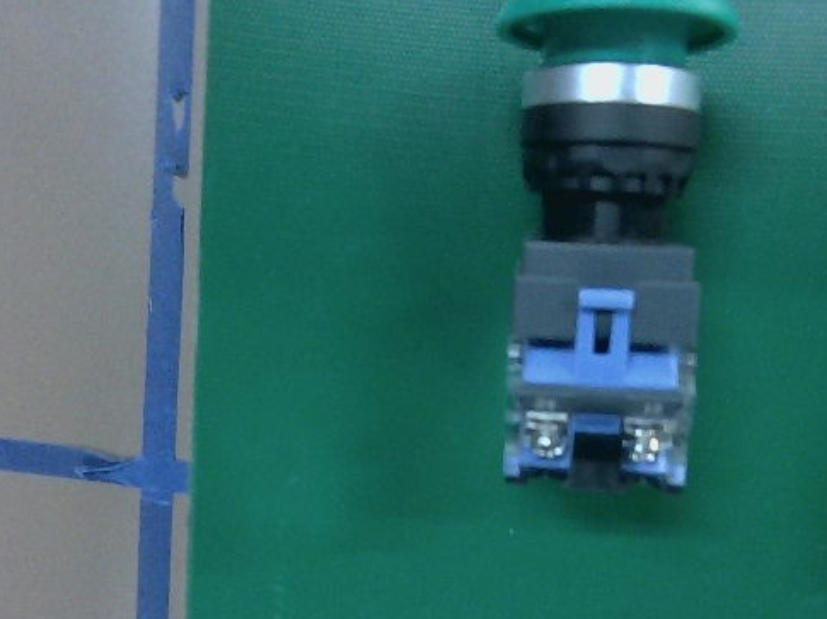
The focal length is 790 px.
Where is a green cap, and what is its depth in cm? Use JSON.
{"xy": [630, 19], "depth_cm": 12.3}
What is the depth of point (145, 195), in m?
0.228
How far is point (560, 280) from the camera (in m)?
0.124
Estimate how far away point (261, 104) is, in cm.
15.2
